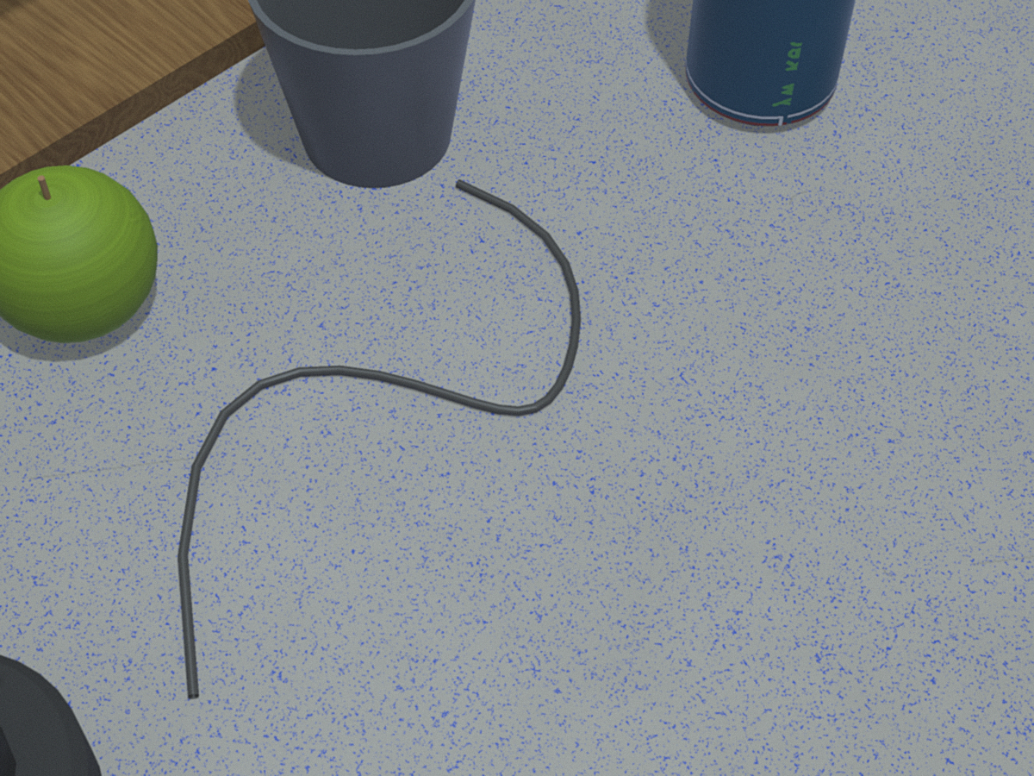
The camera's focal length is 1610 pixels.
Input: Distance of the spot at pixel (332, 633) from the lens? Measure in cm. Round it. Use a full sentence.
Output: In this image, the depth of the spot at pixel (332, 633) is roughly 55cm.
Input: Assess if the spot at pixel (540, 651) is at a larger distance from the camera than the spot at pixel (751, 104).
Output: No.
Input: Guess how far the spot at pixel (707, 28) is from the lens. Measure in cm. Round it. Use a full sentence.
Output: The camera sees the spot at pixel (707, 28) at a depth of 66cm.
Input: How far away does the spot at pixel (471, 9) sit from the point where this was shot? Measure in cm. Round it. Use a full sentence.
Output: By my estimate, the spot at pixel (471, 9) is 62cm from the camera.
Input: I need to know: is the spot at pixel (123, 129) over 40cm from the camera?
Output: Yes.
